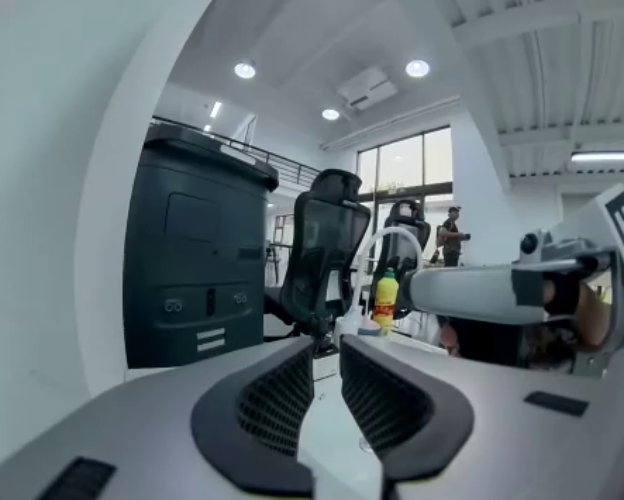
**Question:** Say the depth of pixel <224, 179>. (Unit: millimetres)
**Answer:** Maybe 617 mm.

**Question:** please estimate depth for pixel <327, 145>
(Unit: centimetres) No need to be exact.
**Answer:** Pixel <327, 145> sits about 636 cm away.

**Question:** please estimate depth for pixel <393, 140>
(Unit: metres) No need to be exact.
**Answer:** 5.26 m from the camera.

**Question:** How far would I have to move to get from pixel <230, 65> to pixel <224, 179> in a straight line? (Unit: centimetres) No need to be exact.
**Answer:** Around 530 cm, point to point.

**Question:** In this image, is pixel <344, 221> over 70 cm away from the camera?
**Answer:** Yes

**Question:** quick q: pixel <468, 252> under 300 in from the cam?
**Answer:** Yes

